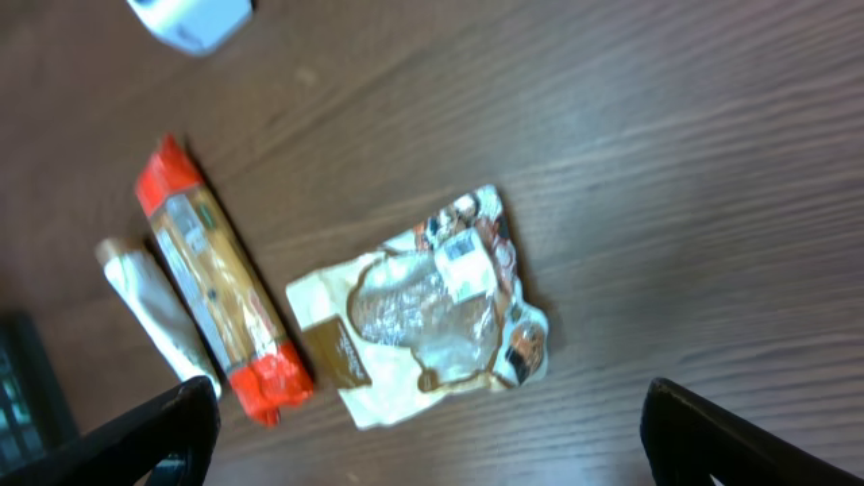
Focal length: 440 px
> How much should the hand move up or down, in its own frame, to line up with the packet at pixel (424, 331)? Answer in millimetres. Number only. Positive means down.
145
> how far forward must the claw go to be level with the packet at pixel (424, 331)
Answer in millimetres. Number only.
225
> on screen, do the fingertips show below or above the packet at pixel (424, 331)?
below
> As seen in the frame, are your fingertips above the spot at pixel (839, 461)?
yes
